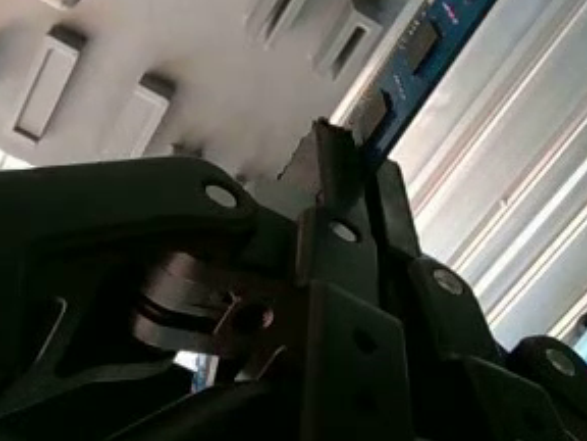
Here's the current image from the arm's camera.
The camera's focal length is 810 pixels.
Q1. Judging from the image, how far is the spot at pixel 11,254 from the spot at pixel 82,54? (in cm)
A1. 31.9 cm or so.

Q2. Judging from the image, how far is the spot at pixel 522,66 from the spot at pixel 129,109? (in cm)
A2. 19.2 cm or so.

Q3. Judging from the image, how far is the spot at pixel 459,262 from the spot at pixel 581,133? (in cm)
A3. 9.5 cm or so.

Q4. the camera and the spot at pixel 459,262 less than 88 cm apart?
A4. yes

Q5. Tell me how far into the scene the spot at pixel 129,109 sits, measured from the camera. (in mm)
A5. Looks like 392 mm.

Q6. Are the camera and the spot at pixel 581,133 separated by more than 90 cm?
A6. no

